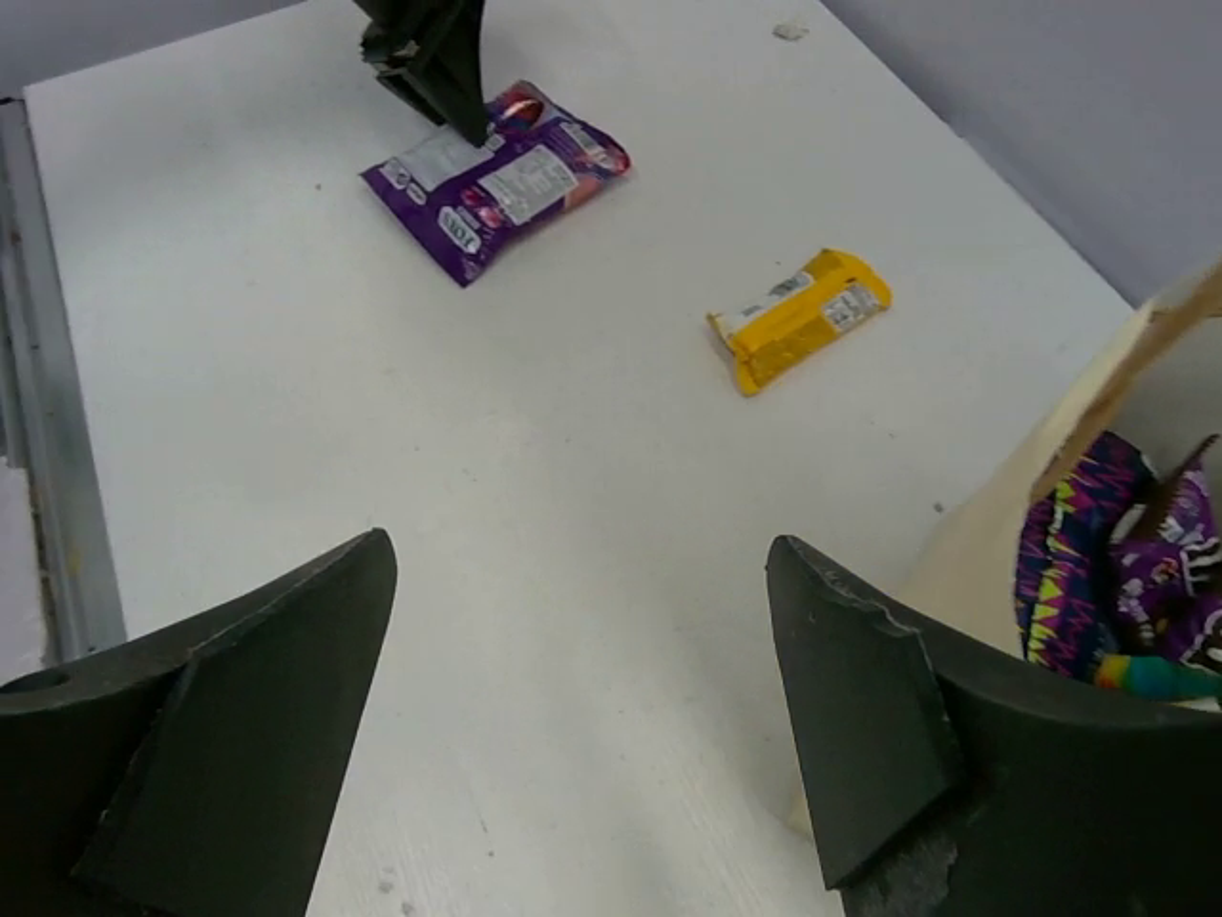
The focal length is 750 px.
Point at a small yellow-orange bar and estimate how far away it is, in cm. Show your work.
Position in the image: (800, 318)
Endpoints: (781, 281), (820, 349)
Apparent span = sqrt((820 - 781)**2 + (349 - 281)**2) = 78 px
True span ~ 5.6 cm
Distance from the camera = focal length * true span / apparent span = 750 * 5.6 / 78 = 53.8 cm
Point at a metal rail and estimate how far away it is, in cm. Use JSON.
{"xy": [48, 442], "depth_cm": 51.1}
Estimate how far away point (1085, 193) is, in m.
0.541
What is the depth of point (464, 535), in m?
0.468
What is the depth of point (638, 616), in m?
0.442
